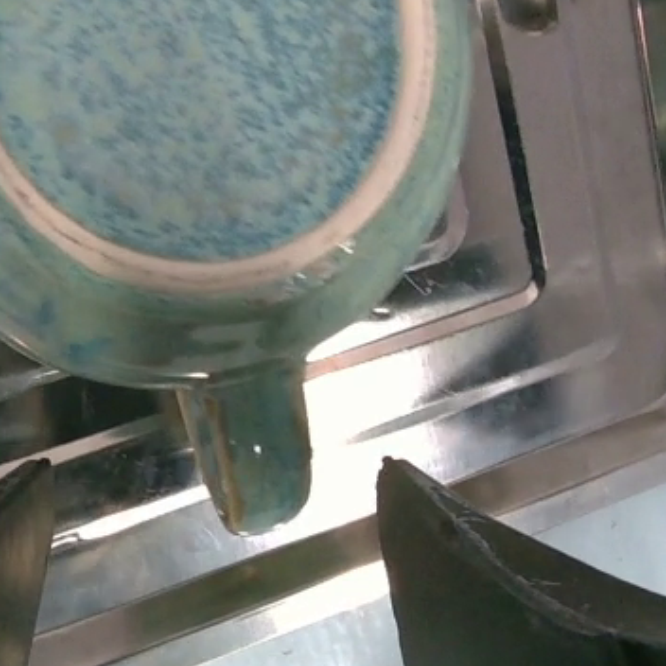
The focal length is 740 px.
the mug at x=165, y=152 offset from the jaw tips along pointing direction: 1.0 cm
